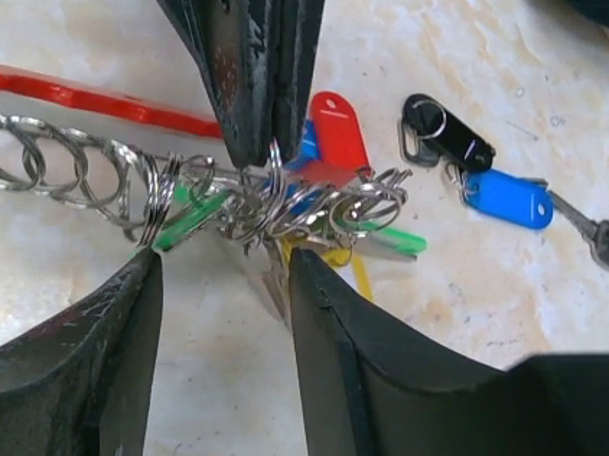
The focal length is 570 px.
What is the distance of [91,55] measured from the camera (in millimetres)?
208

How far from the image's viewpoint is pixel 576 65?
0.32m

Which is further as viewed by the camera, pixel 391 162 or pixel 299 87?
pixel 391 162

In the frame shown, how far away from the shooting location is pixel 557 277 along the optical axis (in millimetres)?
277

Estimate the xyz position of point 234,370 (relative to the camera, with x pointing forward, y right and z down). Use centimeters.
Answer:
(20.5, -2.5, 5.1)

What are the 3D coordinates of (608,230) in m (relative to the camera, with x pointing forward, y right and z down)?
(0.294, 0.148, 0.000)

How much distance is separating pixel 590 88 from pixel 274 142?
261mm

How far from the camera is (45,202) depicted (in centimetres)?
19.0

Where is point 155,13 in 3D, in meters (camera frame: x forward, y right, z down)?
(0.223, -0.062, -0.089)

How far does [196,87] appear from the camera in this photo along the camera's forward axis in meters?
0.22

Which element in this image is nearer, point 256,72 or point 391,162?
point 256,72

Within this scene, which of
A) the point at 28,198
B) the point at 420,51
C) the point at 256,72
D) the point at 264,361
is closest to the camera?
the point at 256,72

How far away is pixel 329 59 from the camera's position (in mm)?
254

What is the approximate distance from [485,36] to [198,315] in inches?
8.19

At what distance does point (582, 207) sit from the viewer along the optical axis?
0.29m

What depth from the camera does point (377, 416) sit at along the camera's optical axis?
0.07 metres

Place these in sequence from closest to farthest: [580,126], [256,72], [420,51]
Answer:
[256,72], [420,51], [580,126]

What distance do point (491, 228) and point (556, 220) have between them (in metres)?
0.04

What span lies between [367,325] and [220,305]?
12.2 cm

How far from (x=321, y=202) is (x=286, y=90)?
54 millimetres

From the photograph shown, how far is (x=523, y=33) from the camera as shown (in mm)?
309

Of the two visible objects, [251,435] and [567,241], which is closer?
[251,435]

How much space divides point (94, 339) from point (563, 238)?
0.25 m
